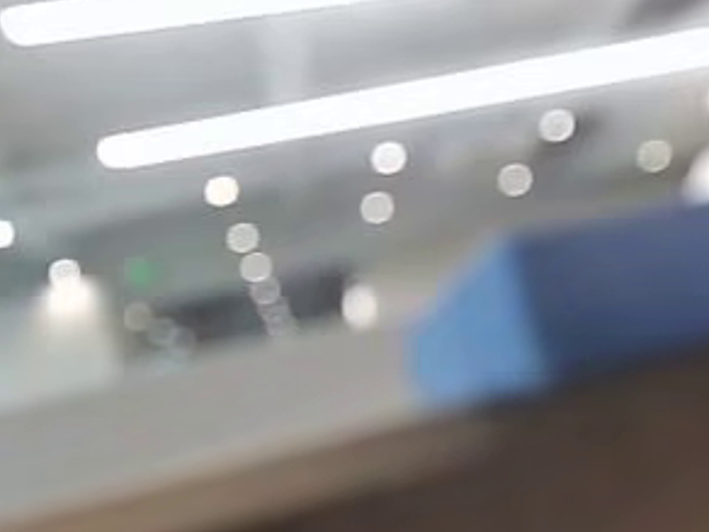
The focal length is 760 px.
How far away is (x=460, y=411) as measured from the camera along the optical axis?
20.1cm

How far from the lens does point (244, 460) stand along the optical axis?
0.194 metres

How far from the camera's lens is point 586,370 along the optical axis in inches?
6.23

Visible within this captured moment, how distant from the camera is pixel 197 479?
0.621 ft

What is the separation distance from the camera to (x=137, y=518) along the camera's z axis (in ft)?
0.609

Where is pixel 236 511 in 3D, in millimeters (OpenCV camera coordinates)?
(-27, 58, 191)

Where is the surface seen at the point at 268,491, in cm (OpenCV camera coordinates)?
(-2.0, 5.5, 19.3)

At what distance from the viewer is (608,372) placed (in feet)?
0.517

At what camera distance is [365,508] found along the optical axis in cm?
49.7

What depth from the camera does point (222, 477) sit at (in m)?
0.190

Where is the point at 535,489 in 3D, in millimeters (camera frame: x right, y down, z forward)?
(117, 144, 487)

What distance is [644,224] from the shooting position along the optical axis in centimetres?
16.9
